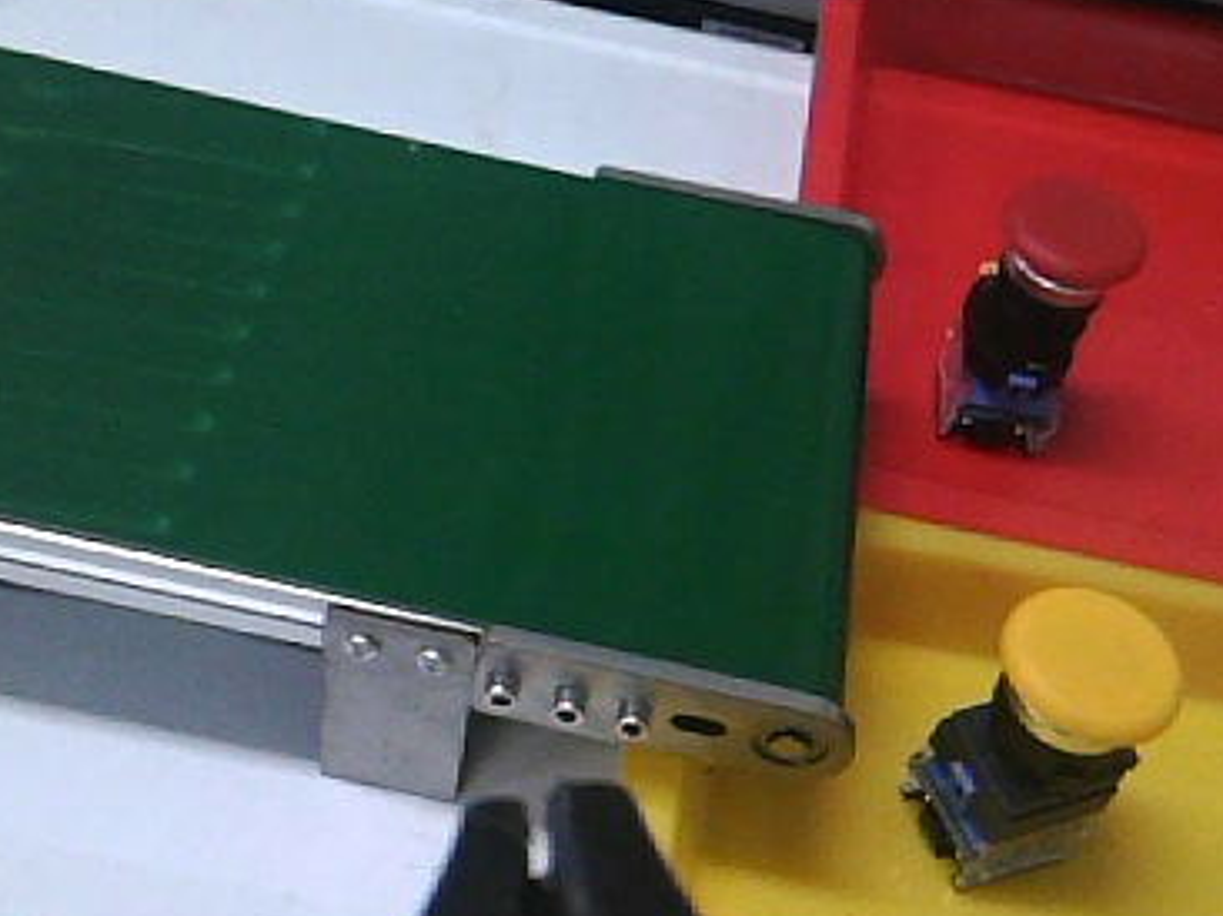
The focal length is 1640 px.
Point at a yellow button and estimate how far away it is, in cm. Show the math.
Position in the image: (1094, 670)
Edge pixels: (1070, 588), (1110, 747)
Span in pixels = √((1110 − 1070)² + (747 − 588)²) = 164 px
Physical span ≈ 3.6 cm
Depth = focal length × physical span / span in pixels = 1640 × 3.6 / 164 = 36.0 cm
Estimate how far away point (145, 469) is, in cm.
35.8
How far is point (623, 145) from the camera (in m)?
0.556
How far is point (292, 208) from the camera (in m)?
0.414
